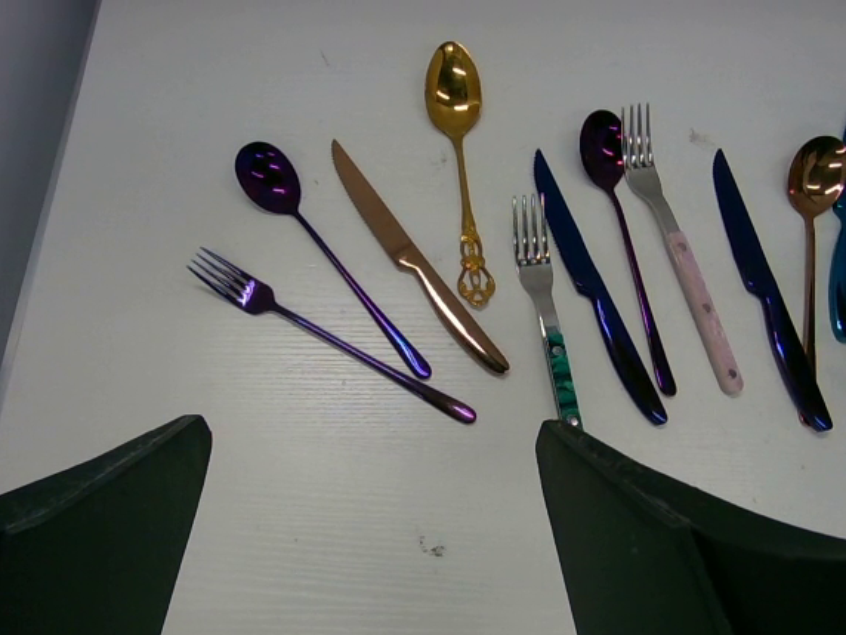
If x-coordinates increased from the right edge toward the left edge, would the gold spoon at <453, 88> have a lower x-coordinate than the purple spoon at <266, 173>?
Yes
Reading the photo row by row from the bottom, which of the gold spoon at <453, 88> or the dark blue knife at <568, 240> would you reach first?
The dark blue knife
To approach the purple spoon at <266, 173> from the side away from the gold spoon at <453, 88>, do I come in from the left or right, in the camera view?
Left
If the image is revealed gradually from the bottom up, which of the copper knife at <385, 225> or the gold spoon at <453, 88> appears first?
The copper knife
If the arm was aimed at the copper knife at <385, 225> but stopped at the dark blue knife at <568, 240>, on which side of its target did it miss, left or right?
Right
